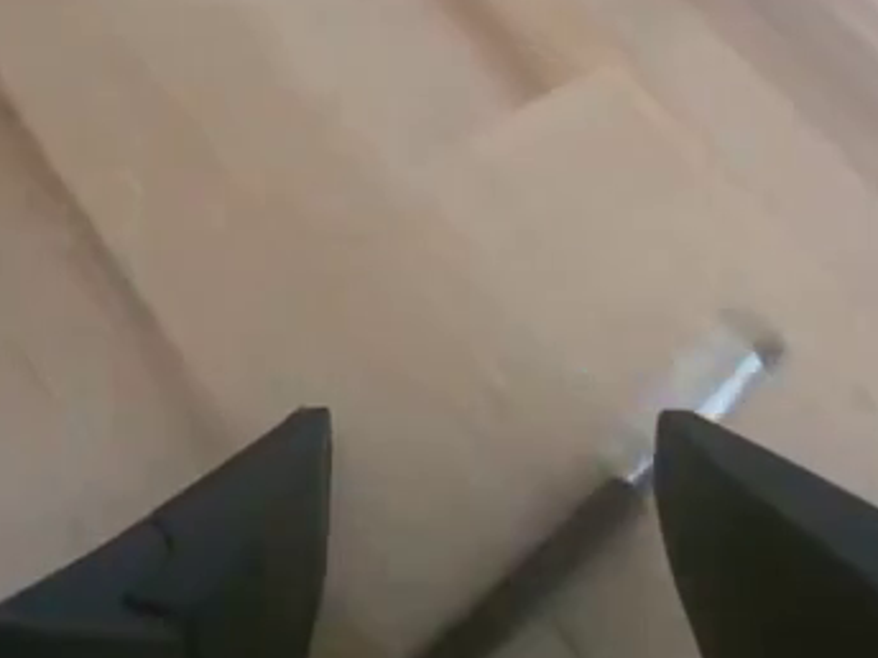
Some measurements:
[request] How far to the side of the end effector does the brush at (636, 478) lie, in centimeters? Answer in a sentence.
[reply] I'd say 2.0 cm to the right.
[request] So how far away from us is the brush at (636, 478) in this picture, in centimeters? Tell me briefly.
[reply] 11.5 cm, roughly.
